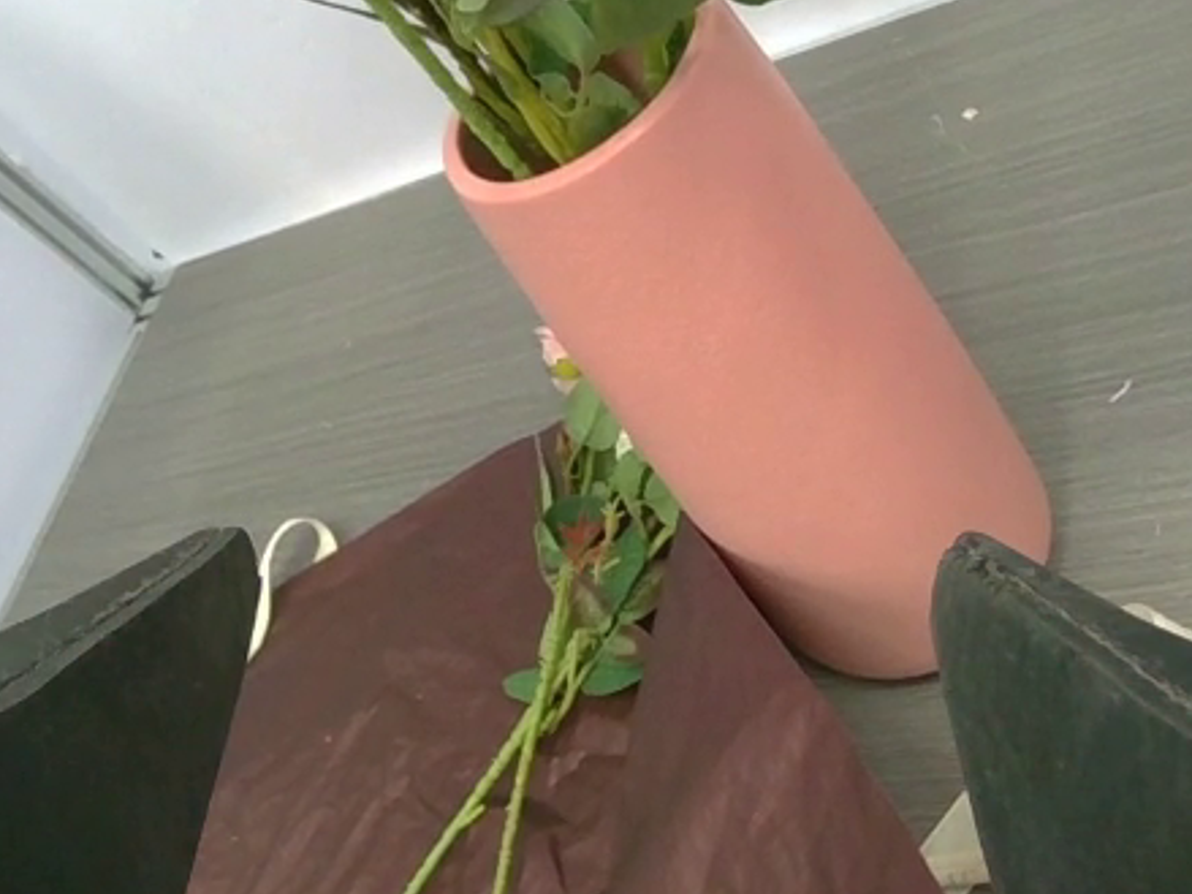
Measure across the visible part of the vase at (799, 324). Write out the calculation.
Real span ≈ 10.1 cm
Endpoints: (633, 440), (900, 255)
Apparent span = √((900 - 633)² + (440 - 255)²) = 325 px
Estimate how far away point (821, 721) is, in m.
0.352
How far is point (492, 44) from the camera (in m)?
0.273
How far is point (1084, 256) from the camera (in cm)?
54.2
